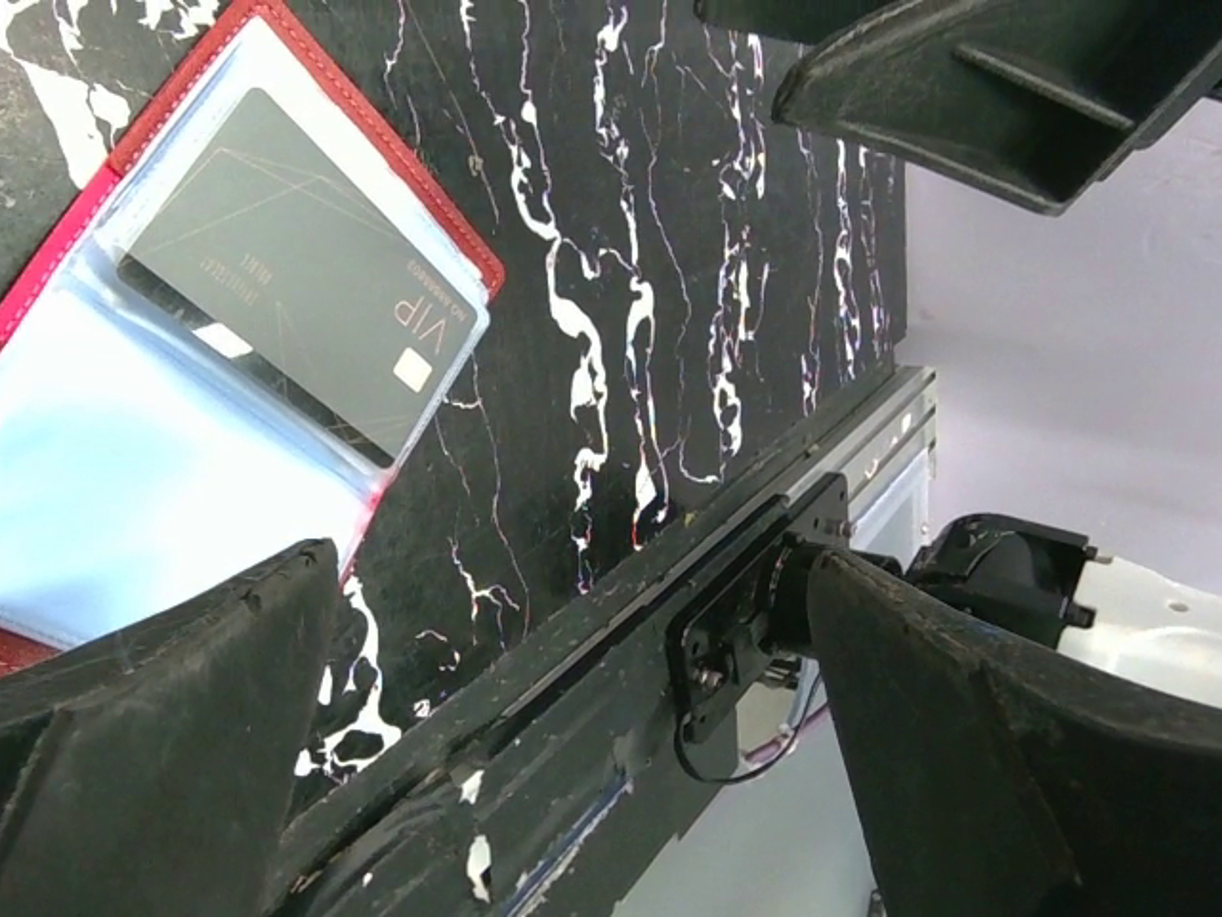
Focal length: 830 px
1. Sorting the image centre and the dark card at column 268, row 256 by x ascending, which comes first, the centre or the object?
the object
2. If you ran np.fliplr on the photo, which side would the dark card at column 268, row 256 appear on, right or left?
right
